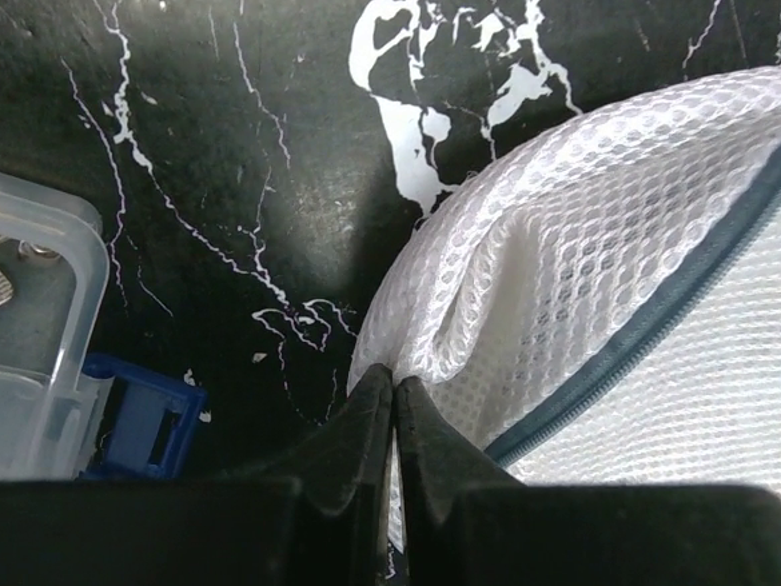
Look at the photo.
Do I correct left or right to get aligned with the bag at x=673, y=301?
The lateral correction needed for the bag at x=673, y=301 is to the right.
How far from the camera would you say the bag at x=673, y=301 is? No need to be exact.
From the viewpoint of this photo, the bag at x=673, y=301 is 5 inches away.
